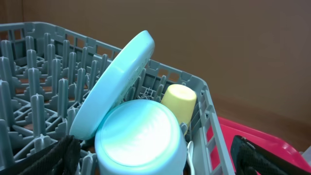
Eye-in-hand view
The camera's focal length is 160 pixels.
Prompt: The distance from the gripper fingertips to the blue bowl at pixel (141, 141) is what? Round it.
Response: 8 cm.

